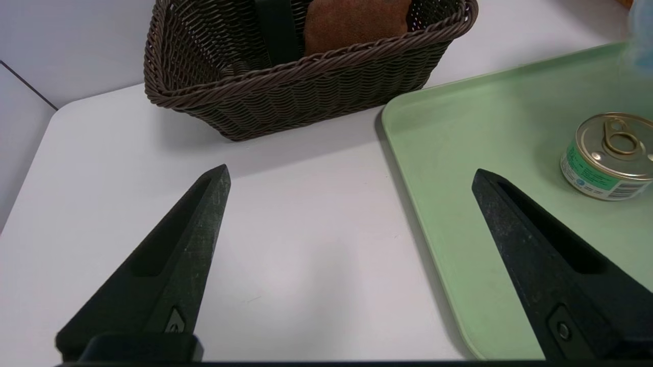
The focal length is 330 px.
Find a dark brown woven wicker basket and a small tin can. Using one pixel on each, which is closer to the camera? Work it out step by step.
Dark brown woven wicker basket: pixel (284, 88), depth ≈ 28.9 cm
Small tin can: pixel (606, 162), depth ≈ 24.5 cm
Comparison: 24.5 < 28.9
Closer: small tin can
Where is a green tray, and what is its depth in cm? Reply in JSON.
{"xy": [495, 121], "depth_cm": 32.6}
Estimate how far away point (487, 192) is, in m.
0.111
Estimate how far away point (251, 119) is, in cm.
32.9
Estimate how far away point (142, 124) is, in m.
0.417
